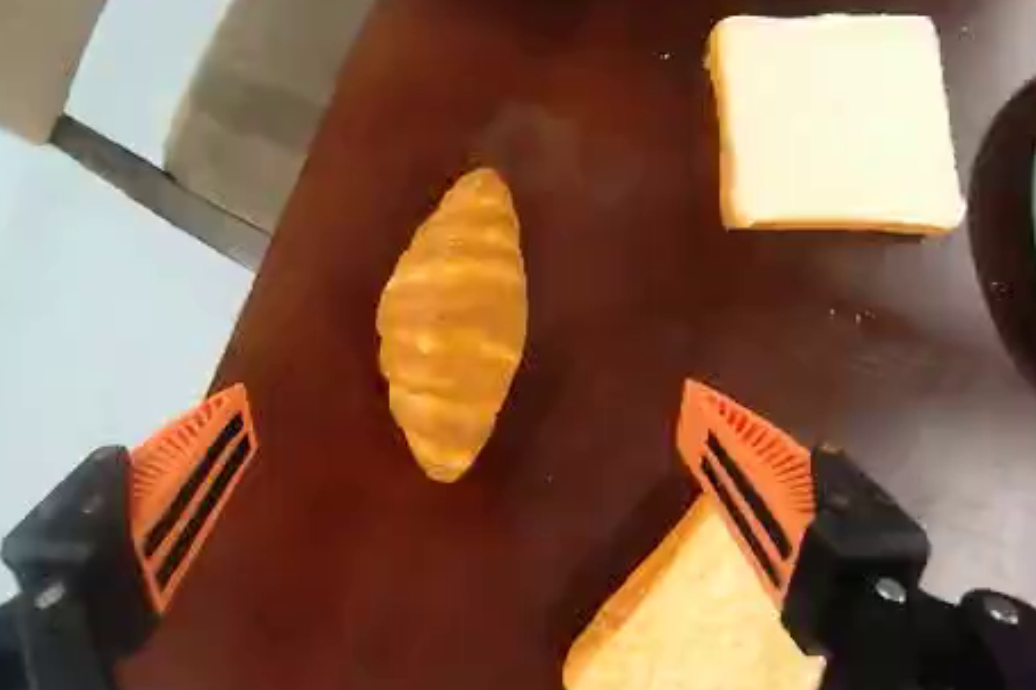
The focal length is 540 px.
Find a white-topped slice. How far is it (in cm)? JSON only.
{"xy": [832, 126], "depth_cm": 26.9}
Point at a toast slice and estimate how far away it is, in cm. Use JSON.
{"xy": [718, 661], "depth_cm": 23.2}
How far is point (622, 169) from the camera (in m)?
0.29
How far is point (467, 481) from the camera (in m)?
0.26
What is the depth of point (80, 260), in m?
1.03
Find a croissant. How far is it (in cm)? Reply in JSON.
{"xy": [456, 324], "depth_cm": 22.8}
